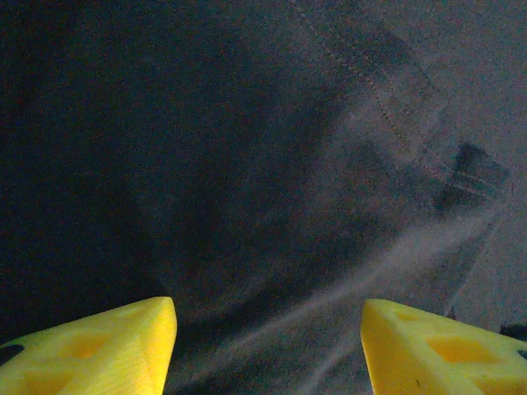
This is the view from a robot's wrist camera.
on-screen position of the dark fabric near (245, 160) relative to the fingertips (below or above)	above
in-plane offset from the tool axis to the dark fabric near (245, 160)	1 centimetre left / 4 centimetres up
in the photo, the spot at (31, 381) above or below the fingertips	below
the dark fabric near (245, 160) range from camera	10 centimetres
